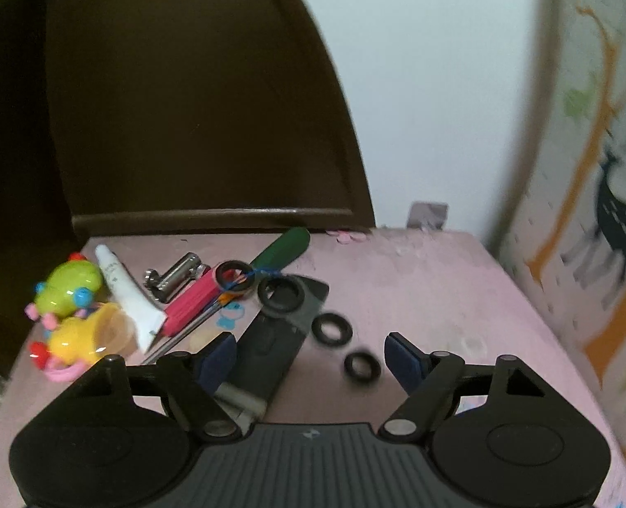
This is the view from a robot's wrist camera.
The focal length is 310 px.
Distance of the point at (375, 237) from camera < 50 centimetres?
yep
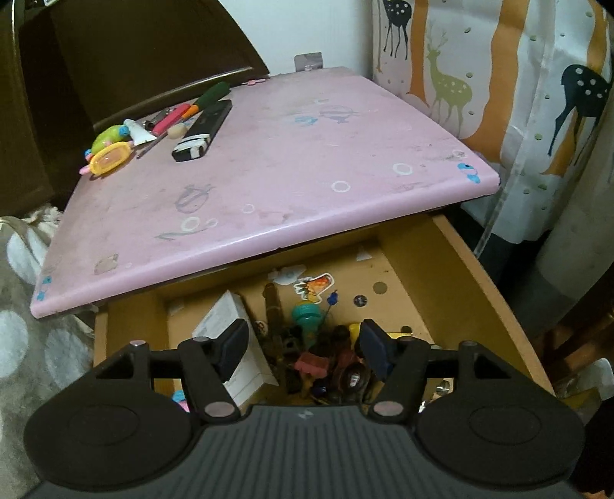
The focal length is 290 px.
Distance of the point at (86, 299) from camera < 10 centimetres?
nope
